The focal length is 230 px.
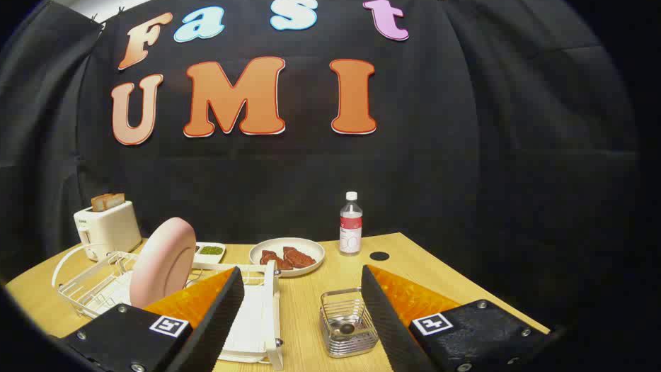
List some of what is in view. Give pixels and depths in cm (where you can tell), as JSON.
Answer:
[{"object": "pink plate", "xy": [163, 261]}, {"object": "white wire dish rack", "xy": [96, 283]}, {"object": "water bottle", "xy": [350, 223]}, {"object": "white toaster", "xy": [107, 230], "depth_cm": 36.7}, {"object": "small wire basket", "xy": [348, 331]}]

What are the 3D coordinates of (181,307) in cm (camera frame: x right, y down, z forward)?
(-6.9, 7.1, 8.1)

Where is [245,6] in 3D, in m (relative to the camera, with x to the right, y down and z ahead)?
(-0.293, -0.785, 0.572)

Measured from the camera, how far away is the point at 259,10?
1.924ft

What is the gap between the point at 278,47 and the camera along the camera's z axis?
628 millimetres

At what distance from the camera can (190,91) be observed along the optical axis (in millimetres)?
609

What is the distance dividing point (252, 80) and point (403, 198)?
26.28 inches

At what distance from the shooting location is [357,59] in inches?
26.45

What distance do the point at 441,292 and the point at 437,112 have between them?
66.4 centimetres

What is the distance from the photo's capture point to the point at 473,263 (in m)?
0.78

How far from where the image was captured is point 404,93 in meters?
0.71

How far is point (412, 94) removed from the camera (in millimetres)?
716

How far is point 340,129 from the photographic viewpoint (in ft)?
2.31

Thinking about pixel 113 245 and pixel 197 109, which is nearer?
pixel 113 245

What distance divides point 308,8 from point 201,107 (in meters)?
0.58

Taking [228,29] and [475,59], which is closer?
[228,29]

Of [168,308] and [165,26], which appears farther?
[165,26]

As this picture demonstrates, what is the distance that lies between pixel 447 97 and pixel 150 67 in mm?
1134
